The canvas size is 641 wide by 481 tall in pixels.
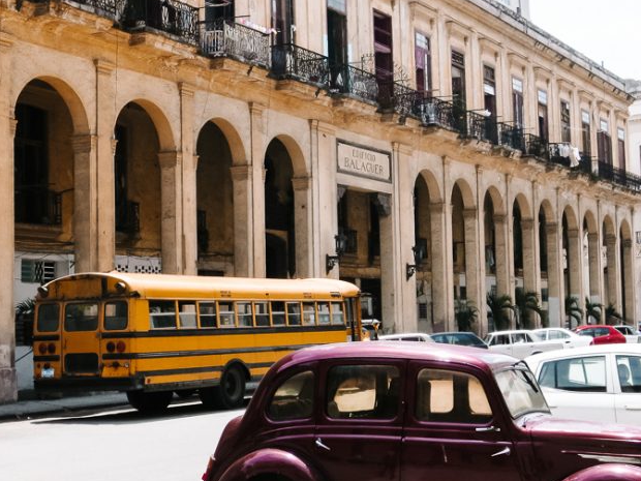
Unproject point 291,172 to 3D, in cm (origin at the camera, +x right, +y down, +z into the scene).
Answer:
(-94, -216, 3536)

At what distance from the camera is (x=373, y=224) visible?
40779 millimetres

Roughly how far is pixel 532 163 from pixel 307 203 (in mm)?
16648

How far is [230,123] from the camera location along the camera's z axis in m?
29.5

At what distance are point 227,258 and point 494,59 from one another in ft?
57.8

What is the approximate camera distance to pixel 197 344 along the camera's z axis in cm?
2115

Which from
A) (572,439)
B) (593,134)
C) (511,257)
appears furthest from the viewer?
(593,134)

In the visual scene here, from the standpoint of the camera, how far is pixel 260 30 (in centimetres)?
2954

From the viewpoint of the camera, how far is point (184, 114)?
2763 centimetres

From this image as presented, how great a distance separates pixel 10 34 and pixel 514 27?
93.1ft

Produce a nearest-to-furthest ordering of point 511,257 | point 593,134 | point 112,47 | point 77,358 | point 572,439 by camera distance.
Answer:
point 572,439 < point 77,358 < point 112,47 < point 511,257 < point 593,134

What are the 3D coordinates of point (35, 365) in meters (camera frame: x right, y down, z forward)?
(-5.22, 2.29, 20.29)

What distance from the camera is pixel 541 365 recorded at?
40.5 ft

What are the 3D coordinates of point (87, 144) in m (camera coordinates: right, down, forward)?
(-5.22, -2.15, 24.80)

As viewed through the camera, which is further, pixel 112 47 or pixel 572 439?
pixel 112 47

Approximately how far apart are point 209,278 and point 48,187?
741cm

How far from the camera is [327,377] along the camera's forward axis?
7.51 m

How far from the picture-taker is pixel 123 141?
30.4 meters

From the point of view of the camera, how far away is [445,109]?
1555 inches

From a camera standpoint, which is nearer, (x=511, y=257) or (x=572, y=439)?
(x=572, y=439)

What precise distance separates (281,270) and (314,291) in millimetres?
9841

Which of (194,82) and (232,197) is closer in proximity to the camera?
(194,82)

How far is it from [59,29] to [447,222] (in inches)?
760
